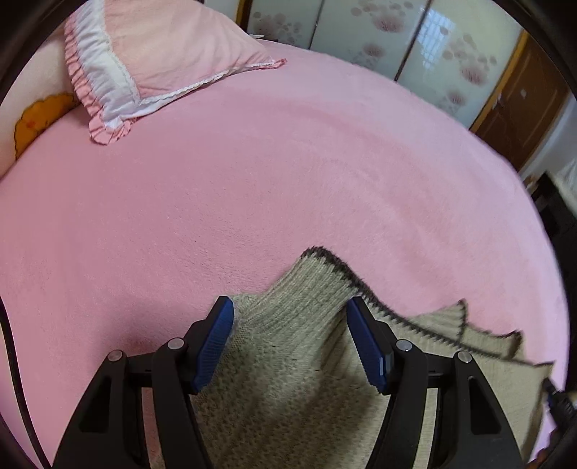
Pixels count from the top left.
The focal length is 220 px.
Q1. Which one is closer up, the spot at (152, 247) or the beige knit sweater at pixel (289, 379)?
A1. beige knit sweater at pixel (289, 379)

Q2. Does the spot at (230, 405) or the pink bed at pixel (252, 180) sit farther from the camera?
A2. pink bed at pixel (252, 180)

Q3. How far is the spot at (113, 321) from where the picture was taken (cm)?
A3. 10.7

Q4. Which lies at a shorter distance from the camera: the spot at (273, 267) or the spot at (463, 251)?
A4. spot at (273, 267)

